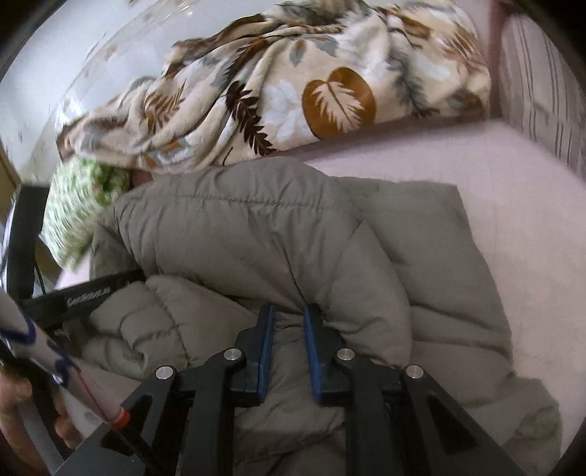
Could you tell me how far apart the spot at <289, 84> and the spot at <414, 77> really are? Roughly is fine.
~197 mm
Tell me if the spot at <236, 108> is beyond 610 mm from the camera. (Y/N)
N
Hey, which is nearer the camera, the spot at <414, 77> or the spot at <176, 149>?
the spot at <414, 77>
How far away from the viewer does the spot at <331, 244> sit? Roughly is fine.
~110 mm
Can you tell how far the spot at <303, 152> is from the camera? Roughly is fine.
~345 mm
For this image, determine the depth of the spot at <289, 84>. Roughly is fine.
~280 mm
